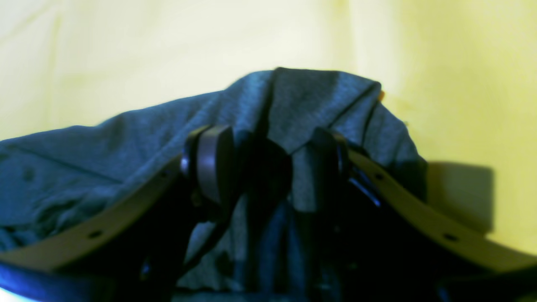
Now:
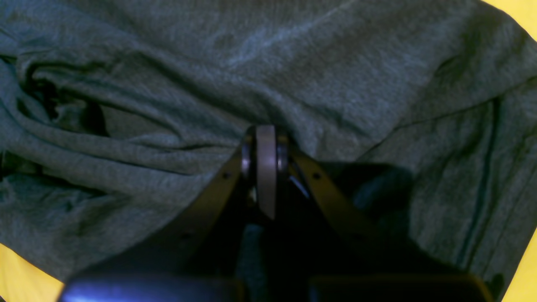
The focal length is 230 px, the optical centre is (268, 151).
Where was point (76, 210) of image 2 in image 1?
out of view
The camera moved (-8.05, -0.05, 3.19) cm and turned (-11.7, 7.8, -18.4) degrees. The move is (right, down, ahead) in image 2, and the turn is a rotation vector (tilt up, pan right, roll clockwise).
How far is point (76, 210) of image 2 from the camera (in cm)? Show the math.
Same point in image 1: out of view, so can't triangulate
Depth by eye ≈ 12.1 cm
